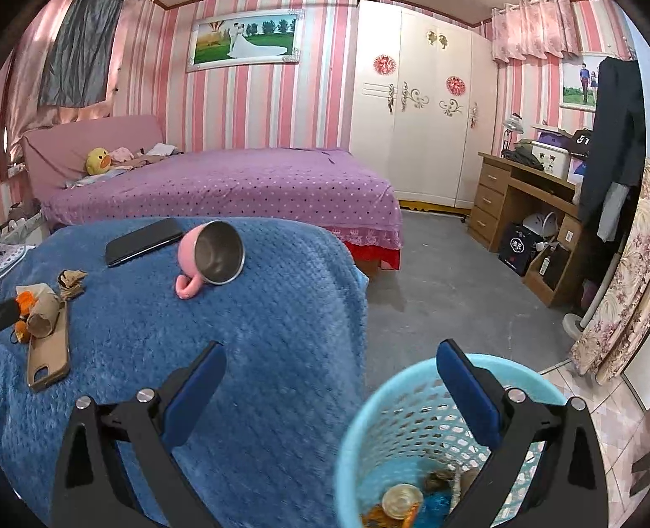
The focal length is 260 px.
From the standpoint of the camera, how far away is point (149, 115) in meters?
2.106

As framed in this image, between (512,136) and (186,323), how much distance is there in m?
2.709

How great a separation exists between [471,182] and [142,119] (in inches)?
144.25

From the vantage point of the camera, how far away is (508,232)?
5.107 feet

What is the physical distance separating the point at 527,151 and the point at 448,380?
2.203 metres

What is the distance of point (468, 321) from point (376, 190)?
27.97 inches

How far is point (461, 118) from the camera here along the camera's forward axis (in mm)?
2014

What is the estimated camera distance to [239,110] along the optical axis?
7.907ft

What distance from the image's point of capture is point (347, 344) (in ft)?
0.970

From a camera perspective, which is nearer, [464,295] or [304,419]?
[304,419]

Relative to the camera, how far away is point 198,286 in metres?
0.276

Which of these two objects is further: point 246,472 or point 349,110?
point 349,110

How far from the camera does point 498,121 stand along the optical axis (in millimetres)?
1984

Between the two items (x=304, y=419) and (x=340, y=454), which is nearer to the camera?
(x=340, y=454)

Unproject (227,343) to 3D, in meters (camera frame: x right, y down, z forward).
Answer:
(-0.091, 0.074, 0.222)

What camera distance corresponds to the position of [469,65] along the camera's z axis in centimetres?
172.0

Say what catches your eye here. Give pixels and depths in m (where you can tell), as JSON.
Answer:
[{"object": "round lid", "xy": [402, 500]}, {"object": "light blue basket", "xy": [413, 410], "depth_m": 0.234}]

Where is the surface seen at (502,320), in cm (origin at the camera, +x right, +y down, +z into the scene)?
(85.8, 27.4, 101.7)
